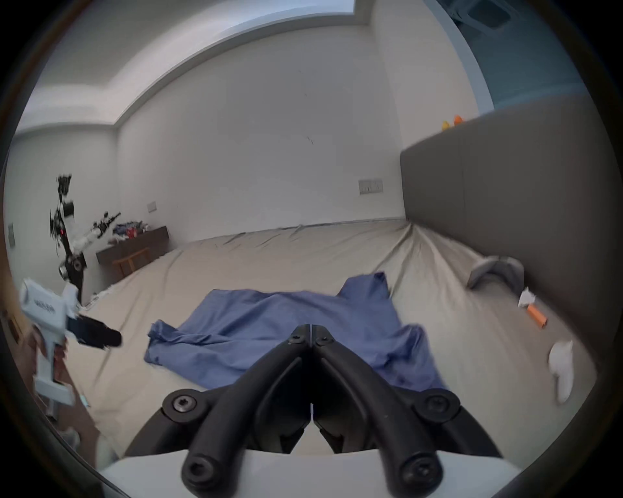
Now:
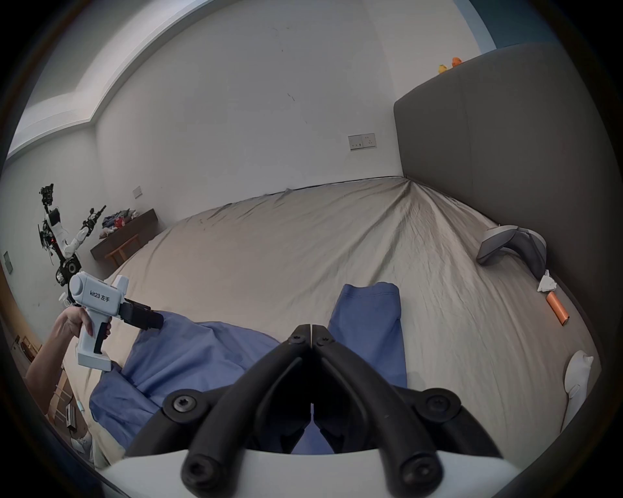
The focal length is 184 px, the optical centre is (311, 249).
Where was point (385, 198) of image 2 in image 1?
[391, 238]
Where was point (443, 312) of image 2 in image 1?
[440, 323]
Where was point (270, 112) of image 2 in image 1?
[290, 151]
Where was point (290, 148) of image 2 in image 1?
[305, 188]
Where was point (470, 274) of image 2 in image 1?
[461, 297]
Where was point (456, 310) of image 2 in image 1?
[450, 322]
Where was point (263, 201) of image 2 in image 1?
[278, 234]
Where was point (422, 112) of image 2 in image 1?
[426, 163]
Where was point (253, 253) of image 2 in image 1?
[278, 279]
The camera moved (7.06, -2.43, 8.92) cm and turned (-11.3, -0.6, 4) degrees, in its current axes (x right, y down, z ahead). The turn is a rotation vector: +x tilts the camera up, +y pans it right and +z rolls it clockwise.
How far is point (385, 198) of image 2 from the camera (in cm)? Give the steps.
In image 1: (391, 238)
Lens distortion: too large to triangulate
Estimated depth ≈ 70.0 cm
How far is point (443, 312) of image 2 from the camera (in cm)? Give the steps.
In image 1: (440, 323)
Lens distortion: too large to triangulate
Estimated depth ≈ 22.1 cm
